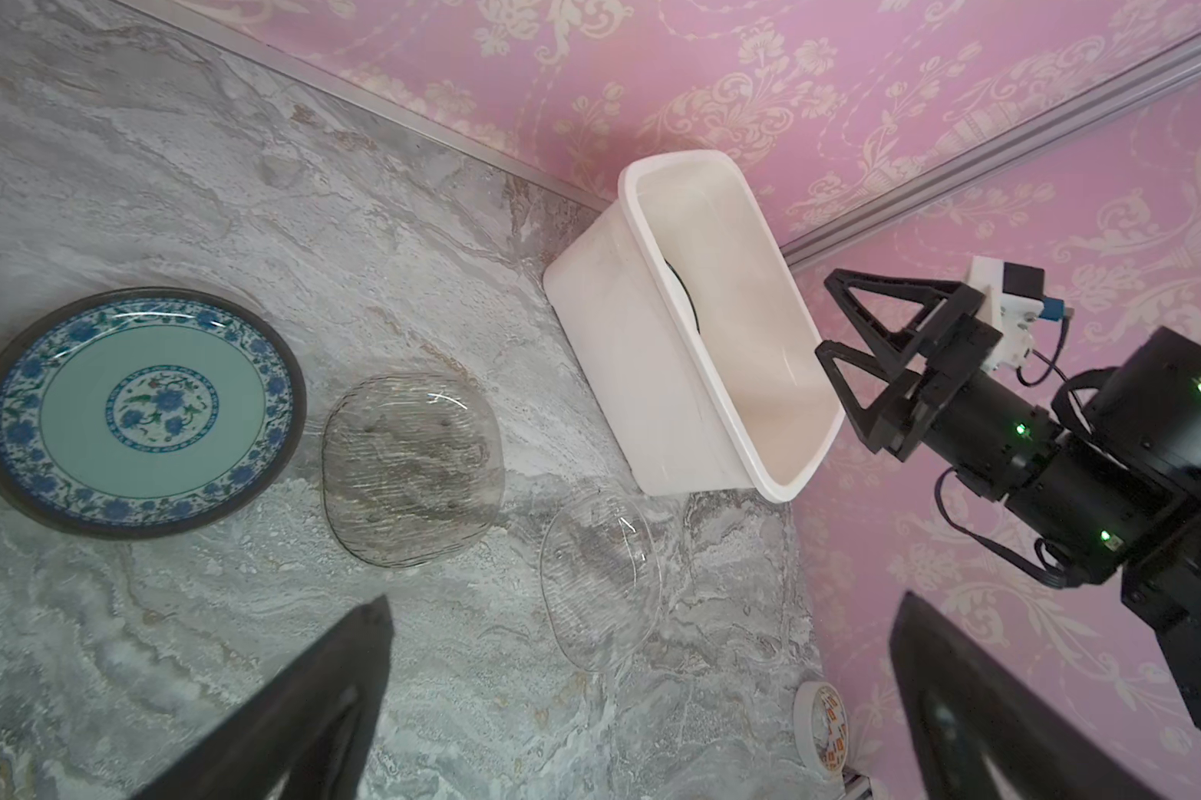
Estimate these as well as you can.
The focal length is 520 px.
Query: With col = 1 - int(2 * x / width), which index would the tape roll get, column 1 or column 0?
Result: Column 0.
Query: If the tape roll were dragged vertically to the bottom of the photo, would the bottom-left quarter contain it?
Result: No.
Query: If this picture were projected onto a translucent screen, which side would the white blue-rimmed plate at (148, 389) be on for someone watching from behind it: right or left?
Result: Right.
